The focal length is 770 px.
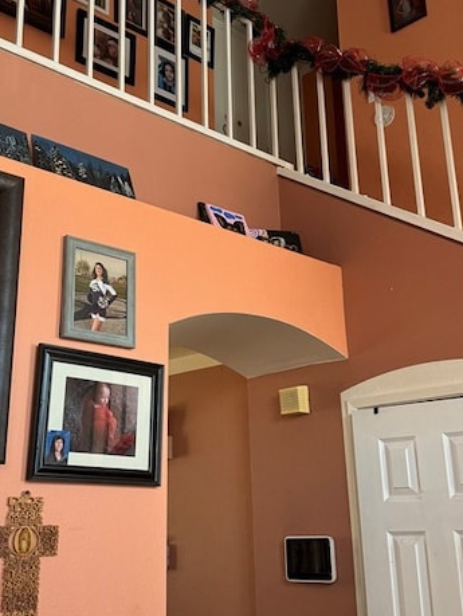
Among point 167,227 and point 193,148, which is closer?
point 167,227

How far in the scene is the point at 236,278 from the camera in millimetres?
2973

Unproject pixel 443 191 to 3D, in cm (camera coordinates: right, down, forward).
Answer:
(108, -60, 396)

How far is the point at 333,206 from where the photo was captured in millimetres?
3468

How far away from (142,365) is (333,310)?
1079mm

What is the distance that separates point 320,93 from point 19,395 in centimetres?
212

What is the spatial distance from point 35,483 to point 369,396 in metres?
1.48

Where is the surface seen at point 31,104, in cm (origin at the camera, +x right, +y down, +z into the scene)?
(-72, -74, 274)

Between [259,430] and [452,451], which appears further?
[259,430]

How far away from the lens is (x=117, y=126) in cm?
299

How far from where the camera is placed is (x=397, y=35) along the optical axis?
440 centimetres

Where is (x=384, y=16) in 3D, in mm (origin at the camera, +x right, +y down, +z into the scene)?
(904, -1722, 4493)

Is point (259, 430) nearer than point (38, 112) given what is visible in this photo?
No

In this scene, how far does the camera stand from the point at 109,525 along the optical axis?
2334mm

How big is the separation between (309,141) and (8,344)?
4.34m

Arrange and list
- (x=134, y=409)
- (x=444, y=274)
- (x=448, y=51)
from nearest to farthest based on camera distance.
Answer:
(x=134, y=409), (x=444, y=274), (x=448, y=51)

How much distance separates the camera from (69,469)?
88.9 inches

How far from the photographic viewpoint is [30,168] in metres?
2.38

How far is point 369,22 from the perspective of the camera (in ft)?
14.9

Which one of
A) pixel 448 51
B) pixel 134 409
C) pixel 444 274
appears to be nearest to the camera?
pixel 134 409

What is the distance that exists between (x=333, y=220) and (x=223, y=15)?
1172mm

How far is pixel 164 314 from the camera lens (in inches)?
105

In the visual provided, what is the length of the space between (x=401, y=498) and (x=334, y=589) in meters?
0.49
